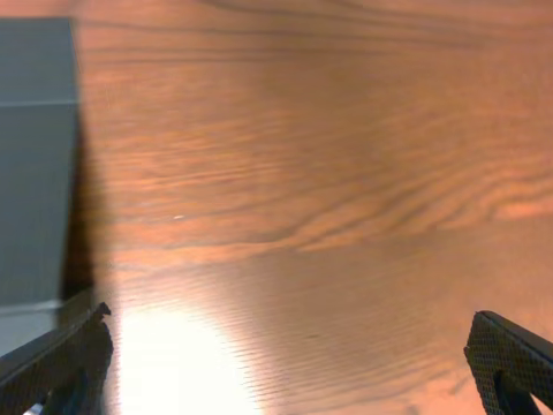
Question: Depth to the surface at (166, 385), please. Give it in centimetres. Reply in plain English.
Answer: The surface at (166, 385) sits about 35.5 centimetres away.

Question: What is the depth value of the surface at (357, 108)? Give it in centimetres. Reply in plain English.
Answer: 38.3 centimetres or so.

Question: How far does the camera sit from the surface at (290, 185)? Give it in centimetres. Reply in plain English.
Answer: Around 37.3 centimetres.

